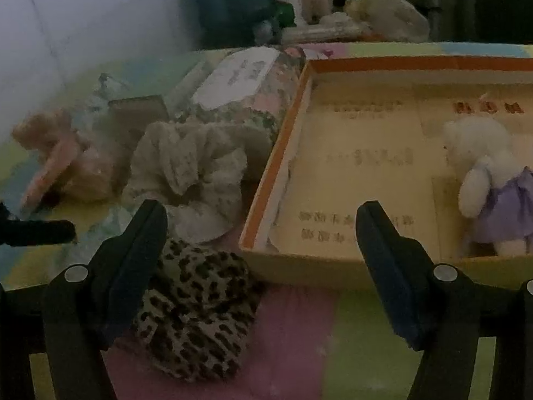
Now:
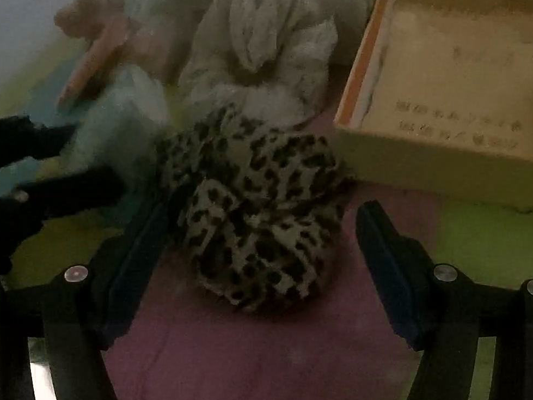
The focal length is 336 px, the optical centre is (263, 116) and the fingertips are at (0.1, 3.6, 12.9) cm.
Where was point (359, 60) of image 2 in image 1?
[264, 181]
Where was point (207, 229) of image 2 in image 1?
[151, 325]
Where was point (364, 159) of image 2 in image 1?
[269, 268]
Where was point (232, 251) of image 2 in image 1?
[171, 340]
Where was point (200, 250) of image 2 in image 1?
[147, 341]
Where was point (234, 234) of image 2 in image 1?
[172, 328]
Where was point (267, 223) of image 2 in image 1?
[195, 320]
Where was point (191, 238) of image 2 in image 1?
[141, 332]
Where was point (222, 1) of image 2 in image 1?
[153, 132]
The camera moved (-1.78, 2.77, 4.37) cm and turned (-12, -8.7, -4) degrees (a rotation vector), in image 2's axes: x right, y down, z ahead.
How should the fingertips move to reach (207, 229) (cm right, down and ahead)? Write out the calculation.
In image 1: (151, 325)
Lens distortion: too large to triangulate
Estimated depth ≈ 12.0 cm
Right of the camera ≈ -2.1 cm
Down from the camera ≈ 4.2 cm
Offset = (right, down, depth) - fingertips = (-2.1, 4.2, 12.0) - (0.1, 3.6, 12.9) = (-2.2, 0.6, -0.9) cm
Between the fingers? maybe
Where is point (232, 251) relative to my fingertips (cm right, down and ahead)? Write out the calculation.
In image 1: (171, 340)
Lens distortion: too large to triangulate
Estimated depth ≈ 11.6 cm
Right of the camera ≈ -1.2 cm
Down from the camera ≈ 5.0 cm
Offset = (right, down, depth) - fingertips = (-1.2, 5.0, 11.6) - (0.1, 3.6, 12.9) = (-1.3, 1.4, -1.3) cm
Between the fingers? yes
